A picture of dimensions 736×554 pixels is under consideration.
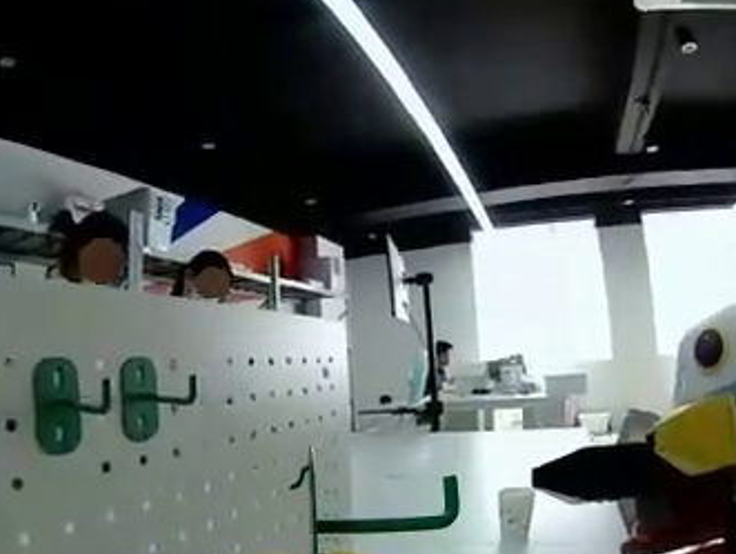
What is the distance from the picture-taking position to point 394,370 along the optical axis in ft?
16.944

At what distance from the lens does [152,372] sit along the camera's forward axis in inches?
9.00

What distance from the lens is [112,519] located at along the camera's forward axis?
185 mm

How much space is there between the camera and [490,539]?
719 mm

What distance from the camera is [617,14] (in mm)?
2433

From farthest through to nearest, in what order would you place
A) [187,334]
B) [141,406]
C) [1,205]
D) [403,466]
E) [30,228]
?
1. [1,205]
2. [30,228]
3. [403,466]
4. [187,334]
5. [141,406]

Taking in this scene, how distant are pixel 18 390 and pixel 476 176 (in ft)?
16.837

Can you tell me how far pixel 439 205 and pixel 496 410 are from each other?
96.45 inches

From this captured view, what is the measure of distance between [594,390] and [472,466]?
4.309 meters

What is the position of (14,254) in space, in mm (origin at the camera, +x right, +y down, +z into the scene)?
(-2070, -202, 2220)

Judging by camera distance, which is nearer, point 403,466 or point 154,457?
point 154,457

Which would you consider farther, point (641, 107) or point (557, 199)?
point (557, 199)

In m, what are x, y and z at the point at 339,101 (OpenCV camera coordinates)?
(-0.178, -1.290, 3.281)

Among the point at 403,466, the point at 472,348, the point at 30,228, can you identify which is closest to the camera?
the point at 403,466

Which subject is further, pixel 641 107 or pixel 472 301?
pixel 472 301

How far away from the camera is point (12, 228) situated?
1862mm

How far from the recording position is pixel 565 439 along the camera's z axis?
153.6 cm

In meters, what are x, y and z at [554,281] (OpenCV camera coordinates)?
(2.207, 0.002, 5.251)

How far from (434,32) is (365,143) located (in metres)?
1.355

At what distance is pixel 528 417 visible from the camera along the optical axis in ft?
10.907

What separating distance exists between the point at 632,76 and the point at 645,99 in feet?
1.280

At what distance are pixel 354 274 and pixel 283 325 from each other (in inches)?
209.68

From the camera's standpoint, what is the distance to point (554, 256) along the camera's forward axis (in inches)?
208.88
